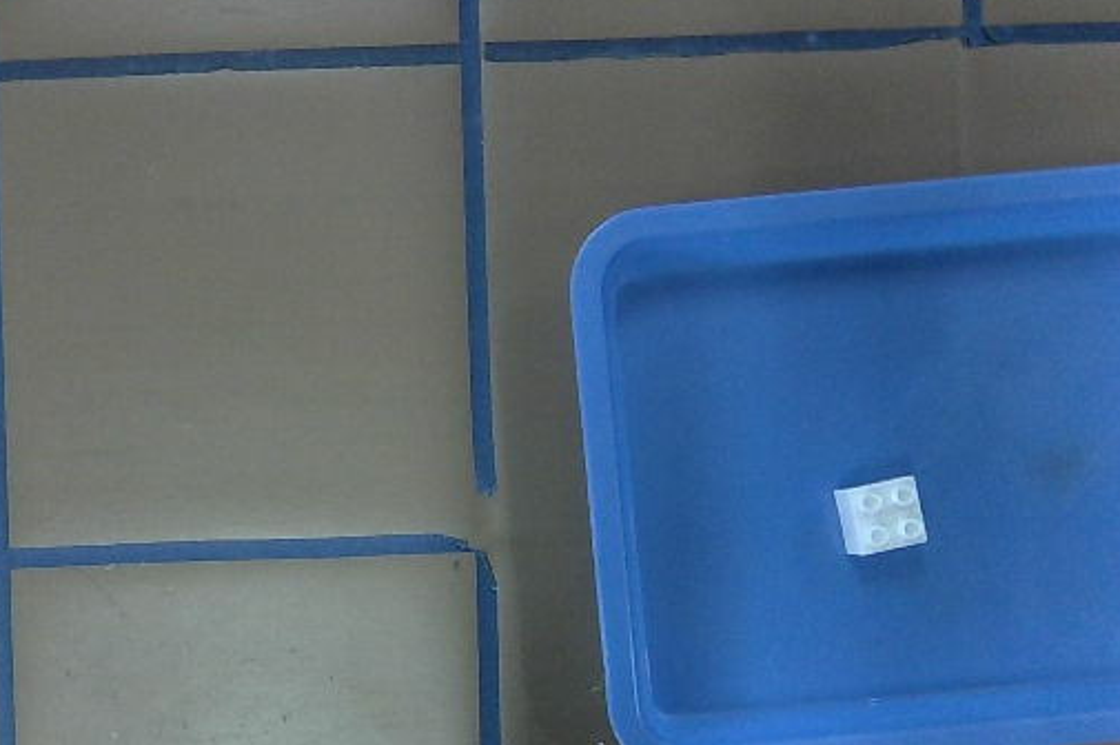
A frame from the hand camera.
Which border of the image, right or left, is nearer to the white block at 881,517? right
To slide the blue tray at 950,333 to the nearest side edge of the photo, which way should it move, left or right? right
